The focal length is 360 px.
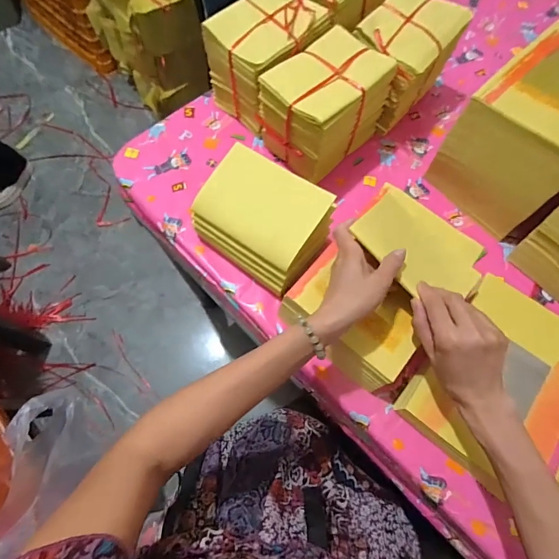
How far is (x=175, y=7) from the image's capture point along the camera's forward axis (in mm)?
1201

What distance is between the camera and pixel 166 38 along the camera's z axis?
125.2 cm

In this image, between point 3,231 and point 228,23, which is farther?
point 3,231

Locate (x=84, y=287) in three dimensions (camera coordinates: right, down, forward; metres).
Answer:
(-0.705, 0.029, 1.289)

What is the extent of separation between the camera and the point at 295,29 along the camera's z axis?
0.526 meters

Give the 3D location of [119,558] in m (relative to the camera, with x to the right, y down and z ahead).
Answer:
(-0.100, 0.174, 0.222)

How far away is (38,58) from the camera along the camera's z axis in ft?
5.252

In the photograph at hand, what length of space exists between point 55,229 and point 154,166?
958 mm

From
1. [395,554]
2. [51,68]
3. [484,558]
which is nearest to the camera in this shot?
[484,558]

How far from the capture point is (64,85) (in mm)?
1547

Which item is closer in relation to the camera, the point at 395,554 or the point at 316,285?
the point at 316,285

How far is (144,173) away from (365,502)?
632 mm

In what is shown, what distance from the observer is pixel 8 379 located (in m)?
1.180

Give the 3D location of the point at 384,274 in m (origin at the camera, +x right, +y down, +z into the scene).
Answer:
(0.111, -0.005, 0.378)

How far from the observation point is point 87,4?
1358 millimetres

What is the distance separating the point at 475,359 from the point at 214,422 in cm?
25.7

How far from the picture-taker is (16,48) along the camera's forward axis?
1.591m

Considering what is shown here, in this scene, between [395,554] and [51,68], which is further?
[51,68]

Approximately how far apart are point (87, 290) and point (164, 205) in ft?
2.824

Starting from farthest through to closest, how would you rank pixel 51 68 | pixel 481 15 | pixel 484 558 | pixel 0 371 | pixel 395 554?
pixel 51 68, pixel 0 371, pixel 481 15, pixel 395 554, pixel 484 558

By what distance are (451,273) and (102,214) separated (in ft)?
4.298

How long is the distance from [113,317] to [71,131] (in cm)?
86.2

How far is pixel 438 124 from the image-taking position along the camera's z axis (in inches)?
25.50
